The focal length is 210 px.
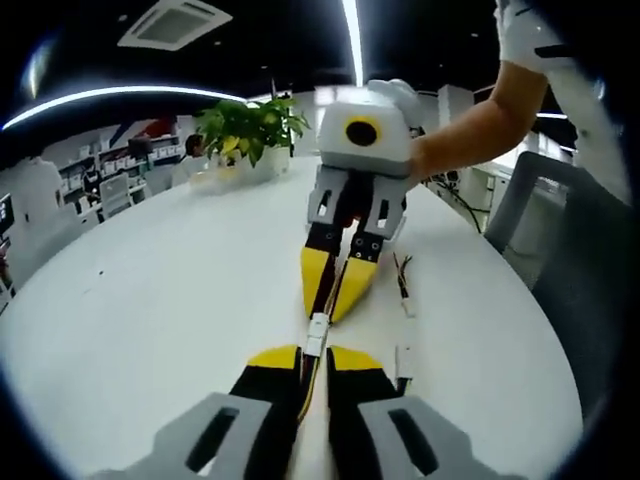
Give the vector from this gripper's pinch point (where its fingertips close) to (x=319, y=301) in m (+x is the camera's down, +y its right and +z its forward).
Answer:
(-0.013, 0.004, 0.024)

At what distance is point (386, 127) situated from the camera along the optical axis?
0.429 feet

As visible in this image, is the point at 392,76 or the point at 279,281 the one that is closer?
the point at 279,281

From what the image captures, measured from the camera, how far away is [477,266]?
0.195m

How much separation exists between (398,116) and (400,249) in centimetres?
15.5

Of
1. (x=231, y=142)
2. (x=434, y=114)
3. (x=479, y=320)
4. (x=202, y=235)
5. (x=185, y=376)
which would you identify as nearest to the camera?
(x=185, y=376)

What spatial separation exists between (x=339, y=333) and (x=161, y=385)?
0.439 feet

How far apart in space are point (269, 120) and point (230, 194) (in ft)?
0.850

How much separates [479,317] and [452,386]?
2.91 inches

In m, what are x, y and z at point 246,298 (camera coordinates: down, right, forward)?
(0.043, -0.062, 0.175)

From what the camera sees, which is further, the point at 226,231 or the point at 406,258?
the point at 226,231

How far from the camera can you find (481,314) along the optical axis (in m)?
0.134

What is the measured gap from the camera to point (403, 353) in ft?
0.384

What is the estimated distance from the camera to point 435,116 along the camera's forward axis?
3996mm

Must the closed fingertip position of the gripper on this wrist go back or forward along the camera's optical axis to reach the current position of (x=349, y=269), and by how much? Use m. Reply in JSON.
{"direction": "forward", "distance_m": 0.021}

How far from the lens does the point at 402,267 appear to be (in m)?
0.205

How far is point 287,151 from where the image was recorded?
2.136ft

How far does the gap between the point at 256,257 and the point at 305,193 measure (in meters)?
0.296

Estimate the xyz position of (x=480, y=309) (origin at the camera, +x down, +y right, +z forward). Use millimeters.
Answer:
(53, 144, 139)

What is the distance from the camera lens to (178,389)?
0.091 m

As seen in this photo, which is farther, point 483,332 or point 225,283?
point 225,283

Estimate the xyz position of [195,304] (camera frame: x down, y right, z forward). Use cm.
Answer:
(5.0, -11.1, 16.5)

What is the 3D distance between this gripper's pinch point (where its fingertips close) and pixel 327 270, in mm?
47

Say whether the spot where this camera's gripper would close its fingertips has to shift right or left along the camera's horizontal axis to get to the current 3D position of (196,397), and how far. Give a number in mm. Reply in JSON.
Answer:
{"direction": "left", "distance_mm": 71}

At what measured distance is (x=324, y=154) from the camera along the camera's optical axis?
6.61 inches

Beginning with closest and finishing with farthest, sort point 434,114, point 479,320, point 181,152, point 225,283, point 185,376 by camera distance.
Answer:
1. point 185,376
2. point 479,320
3. point 225,283
4. point 434,114
5. point 181,152

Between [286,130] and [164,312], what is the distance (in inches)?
26.08
